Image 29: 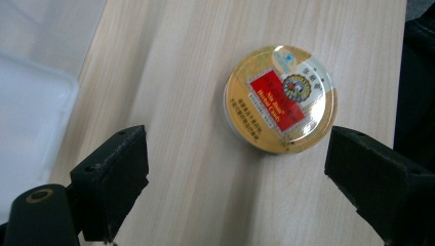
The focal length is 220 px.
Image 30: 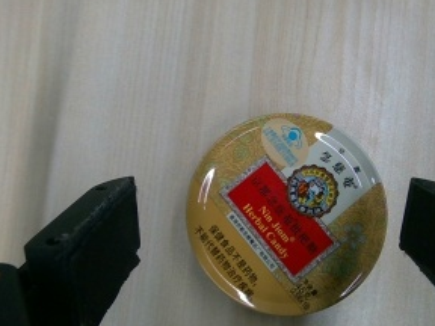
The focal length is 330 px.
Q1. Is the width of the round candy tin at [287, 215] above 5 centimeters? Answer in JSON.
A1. {"value": true}

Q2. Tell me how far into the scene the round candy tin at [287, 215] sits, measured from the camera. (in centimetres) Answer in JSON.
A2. {"value_cm": 11.4}

